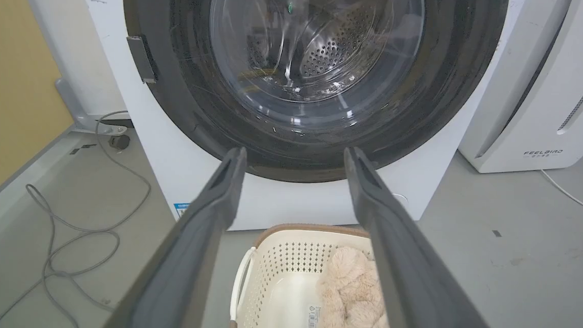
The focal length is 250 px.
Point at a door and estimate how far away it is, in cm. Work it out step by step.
Location: (449, 90)
Edge pixels: (140, 72), (483, 72)
Size in pixels = 483 - 140 = 343 px
Real size ≈ 47.9 cm
Distance from the camera = focal length * real size / size in pixels = 250 * 47.9 / 343 = 34.9 cm
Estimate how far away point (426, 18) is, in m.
0.348
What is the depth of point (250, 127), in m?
0.423
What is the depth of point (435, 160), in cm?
51.5
